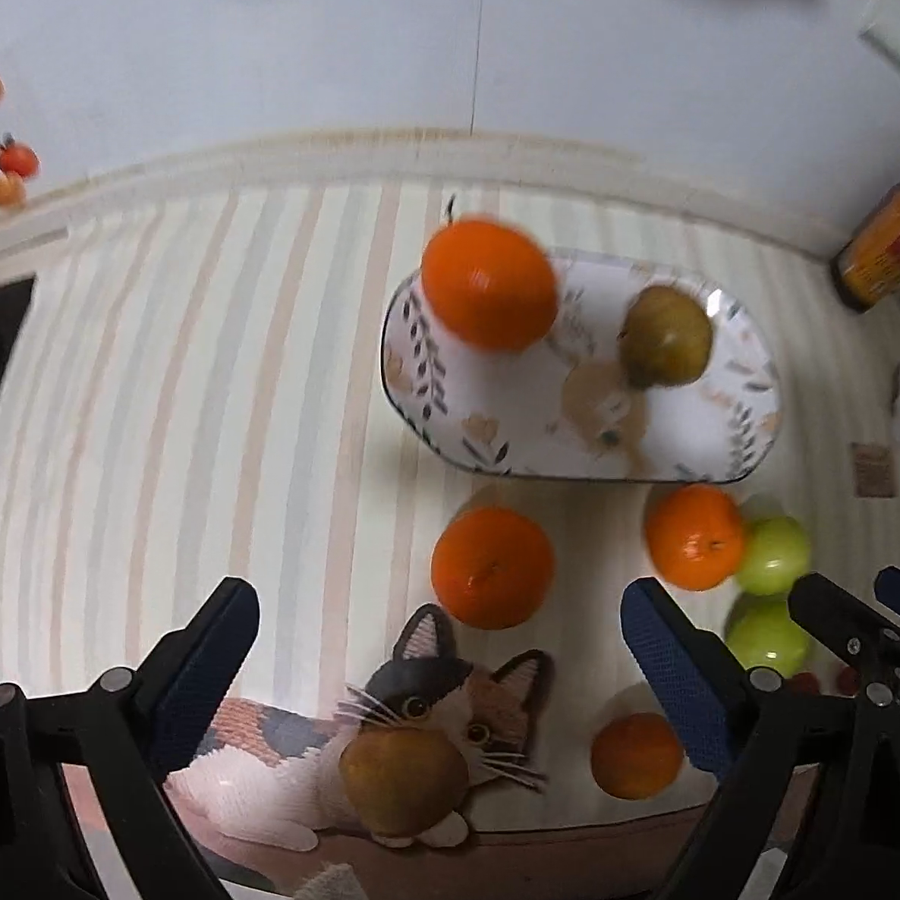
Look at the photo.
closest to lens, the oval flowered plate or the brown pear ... brown pear
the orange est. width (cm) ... 8
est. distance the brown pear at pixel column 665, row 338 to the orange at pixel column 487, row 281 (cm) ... 11
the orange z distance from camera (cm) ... 24
